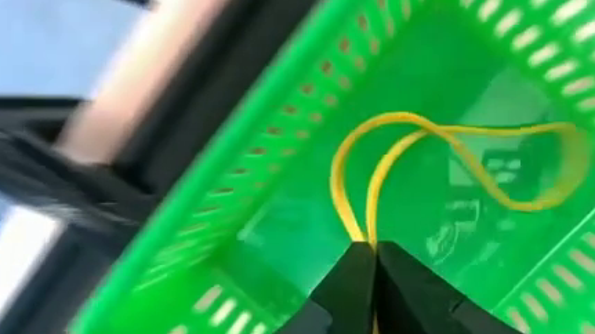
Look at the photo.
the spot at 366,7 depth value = 4 inches
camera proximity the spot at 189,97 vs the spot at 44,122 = the spot at 189,97
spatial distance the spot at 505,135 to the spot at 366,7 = 3 inches
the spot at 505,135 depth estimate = 6 inches
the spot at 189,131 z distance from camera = 6 inches
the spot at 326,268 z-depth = 6 inches
